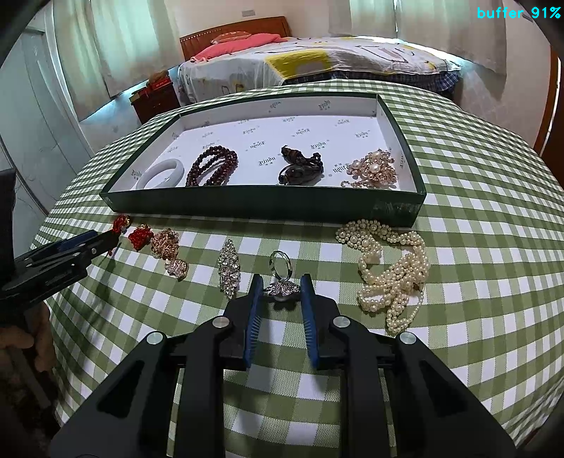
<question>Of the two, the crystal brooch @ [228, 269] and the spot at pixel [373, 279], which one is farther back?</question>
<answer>The crystal brooch @ [228, 269]</answer>
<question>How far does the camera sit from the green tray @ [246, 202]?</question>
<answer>15.5 cm</answer>
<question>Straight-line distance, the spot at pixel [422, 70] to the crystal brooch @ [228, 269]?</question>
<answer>125.9 cm</answer>
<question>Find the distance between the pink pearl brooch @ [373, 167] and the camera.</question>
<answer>16.6 cm</answer>
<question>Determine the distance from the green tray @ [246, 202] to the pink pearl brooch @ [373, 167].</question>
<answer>10.7 cm</answer>
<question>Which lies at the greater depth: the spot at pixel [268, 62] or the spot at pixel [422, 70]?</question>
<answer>The spot at pixel [422, 70]</answer>
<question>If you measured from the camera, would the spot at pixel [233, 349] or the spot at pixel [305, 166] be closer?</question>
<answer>The spot at pixel [233, 349]</answer>
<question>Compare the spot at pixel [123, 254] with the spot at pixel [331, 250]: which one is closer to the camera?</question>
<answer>The spot at pixel [331, 250]</answer>
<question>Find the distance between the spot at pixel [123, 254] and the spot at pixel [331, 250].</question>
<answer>19.1 cm</answer>
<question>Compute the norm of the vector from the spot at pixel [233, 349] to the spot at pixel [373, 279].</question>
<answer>8.8 cm</answer>
